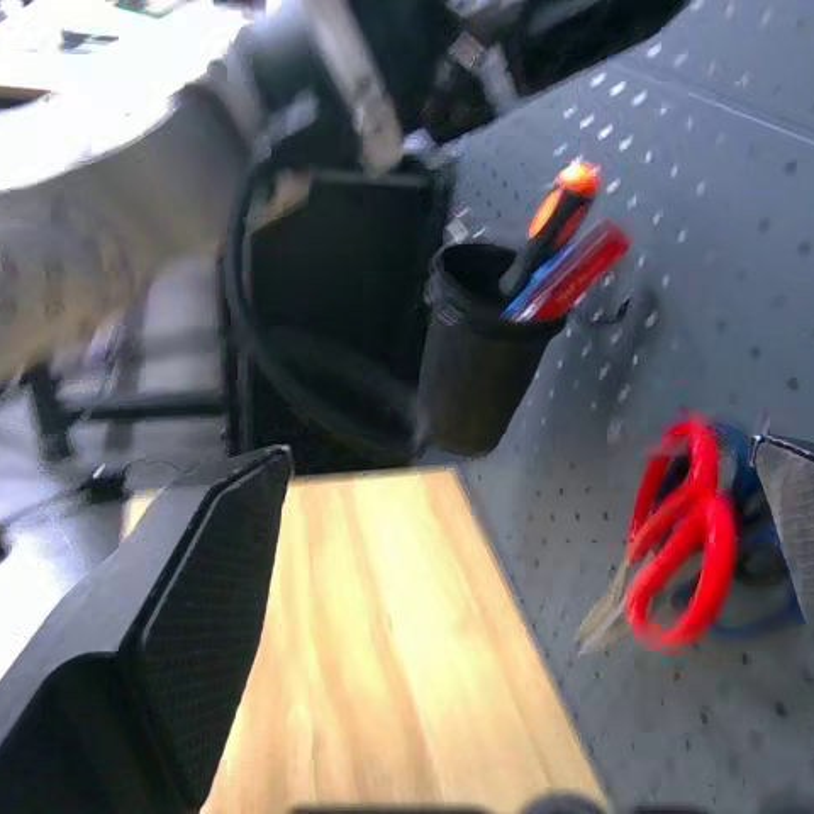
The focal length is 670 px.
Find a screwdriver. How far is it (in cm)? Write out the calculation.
Position in the image: (560, 216)
Opposite edges: (513, 296), (589, 165)
Span in pixels = sqrt((589 - 513)^2 + (296 - 165)^2) = 151 px
Real span ≈ 7.8 cm
Depth = focal length * real span / span in pixels = 670 * 7.8 / 151 = 34.6 cm
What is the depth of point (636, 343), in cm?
36.3
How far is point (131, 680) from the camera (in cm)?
6.1
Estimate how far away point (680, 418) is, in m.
0.33
